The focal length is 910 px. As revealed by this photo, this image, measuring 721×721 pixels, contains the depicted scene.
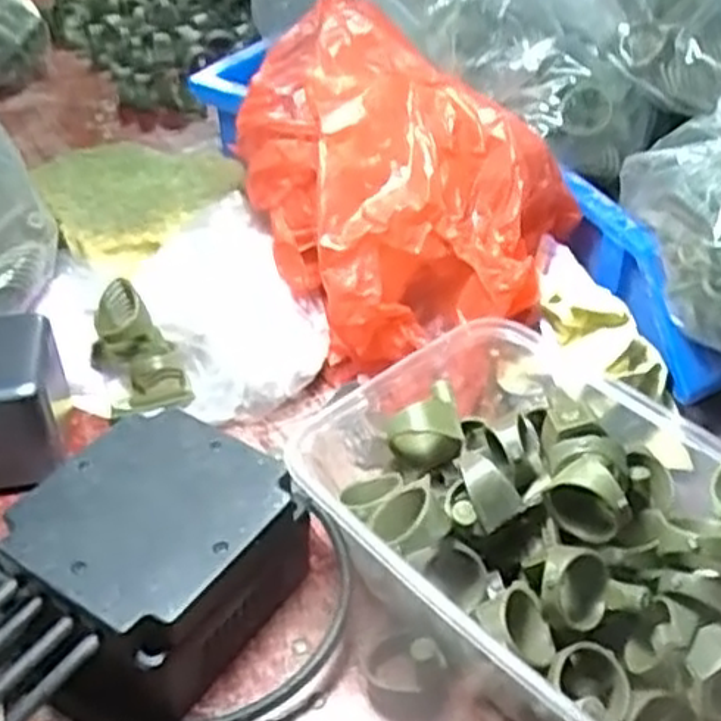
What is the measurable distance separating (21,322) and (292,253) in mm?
115

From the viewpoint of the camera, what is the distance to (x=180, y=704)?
0.967 feet

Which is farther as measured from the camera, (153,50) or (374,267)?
(153,50)

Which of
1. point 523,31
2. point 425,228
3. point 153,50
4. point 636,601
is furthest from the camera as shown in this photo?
point 153,50

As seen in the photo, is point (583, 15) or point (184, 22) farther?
point (184, 22)

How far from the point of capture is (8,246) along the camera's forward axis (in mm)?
384

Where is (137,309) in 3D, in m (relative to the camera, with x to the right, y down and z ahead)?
(-0.094, -0.022, 0.392)

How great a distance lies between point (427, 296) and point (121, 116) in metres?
0.330

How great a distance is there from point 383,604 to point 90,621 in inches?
4.09

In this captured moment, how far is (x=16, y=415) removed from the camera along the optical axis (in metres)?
0.355

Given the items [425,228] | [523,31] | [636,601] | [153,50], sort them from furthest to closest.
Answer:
[153,50] > [523,31] > [425,228] > [636,601]

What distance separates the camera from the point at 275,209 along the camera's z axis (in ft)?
1.326

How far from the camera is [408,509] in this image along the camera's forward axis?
0.976ft

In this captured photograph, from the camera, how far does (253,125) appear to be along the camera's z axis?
0.399 meters

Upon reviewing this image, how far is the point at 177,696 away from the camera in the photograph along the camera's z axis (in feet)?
0.959

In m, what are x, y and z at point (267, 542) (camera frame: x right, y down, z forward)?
(-0.030, 0.059, 0.304)

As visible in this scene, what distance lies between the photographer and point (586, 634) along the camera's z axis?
276mm

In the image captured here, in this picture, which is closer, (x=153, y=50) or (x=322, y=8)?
(x=322, y=8)

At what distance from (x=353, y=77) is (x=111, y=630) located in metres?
0.227

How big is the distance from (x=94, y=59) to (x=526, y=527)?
52.9 centimetres

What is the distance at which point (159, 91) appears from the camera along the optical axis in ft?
2.014

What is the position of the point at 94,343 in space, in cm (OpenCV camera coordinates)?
(-11.7, -0.8, 40.9)

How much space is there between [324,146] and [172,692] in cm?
20.1
